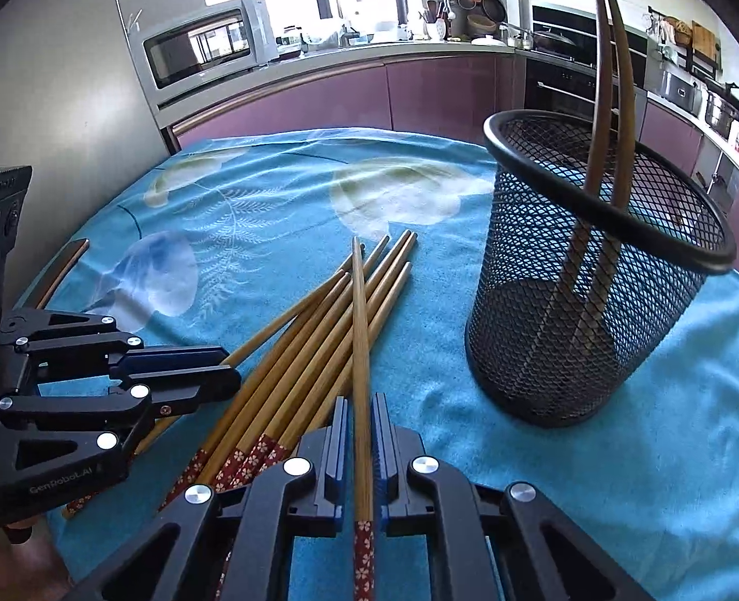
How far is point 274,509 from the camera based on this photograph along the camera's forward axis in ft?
0.192

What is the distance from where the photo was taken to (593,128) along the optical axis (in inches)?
3.48

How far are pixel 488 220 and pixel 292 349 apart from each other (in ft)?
0.513

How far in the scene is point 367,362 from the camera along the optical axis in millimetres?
133

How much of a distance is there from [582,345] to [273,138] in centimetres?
41.1

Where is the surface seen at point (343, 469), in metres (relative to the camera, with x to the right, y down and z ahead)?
(-0.007, 0.047, 0.079)

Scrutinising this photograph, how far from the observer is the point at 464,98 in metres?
1.355

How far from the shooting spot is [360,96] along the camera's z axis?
875mm

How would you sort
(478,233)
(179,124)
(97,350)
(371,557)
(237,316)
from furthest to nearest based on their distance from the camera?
1. (179,124)
2. (478,233)
3. (237,316)
4. (97,350)
5. (371,557)

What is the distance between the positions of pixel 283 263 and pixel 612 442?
210mm

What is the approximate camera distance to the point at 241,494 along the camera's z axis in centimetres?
6.8

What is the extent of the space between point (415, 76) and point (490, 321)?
1.273 meters

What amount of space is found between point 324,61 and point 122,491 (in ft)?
3.254

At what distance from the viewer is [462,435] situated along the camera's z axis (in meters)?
0.116

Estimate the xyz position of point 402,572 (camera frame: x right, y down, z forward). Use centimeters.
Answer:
(1.3, 9.6, 8.2)

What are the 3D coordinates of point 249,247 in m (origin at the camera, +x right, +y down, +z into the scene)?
(-0.086, -0.039, 0.215)

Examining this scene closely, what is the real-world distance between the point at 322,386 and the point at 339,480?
5.9cm

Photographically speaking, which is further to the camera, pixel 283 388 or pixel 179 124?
pixel 179 124

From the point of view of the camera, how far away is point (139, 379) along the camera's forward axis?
102 millimetres

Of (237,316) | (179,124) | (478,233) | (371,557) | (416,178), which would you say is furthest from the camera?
(179,124)

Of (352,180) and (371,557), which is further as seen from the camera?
(352,180)

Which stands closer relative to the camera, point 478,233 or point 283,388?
point 283,388

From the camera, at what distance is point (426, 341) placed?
0.489 ft
